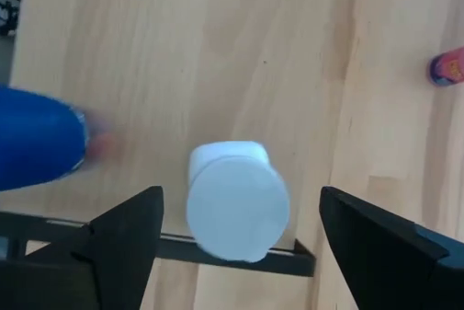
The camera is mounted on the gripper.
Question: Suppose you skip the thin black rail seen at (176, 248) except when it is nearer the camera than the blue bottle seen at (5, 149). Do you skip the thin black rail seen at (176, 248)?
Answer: yes

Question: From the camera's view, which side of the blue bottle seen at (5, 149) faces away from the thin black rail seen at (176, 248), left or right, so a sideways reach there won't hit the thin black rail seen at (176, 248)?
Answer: left

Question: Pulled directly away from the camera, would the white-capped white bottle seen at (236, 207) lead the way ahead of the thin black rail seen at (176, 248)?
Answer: no

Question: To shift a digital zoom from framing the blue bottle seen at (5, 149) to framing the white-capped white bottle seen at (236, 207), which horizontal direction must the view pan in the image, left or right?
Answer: right

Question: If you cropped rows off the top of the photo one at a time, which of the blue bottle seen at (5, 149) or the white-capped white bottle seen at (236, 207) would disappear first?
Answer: the blue bottle

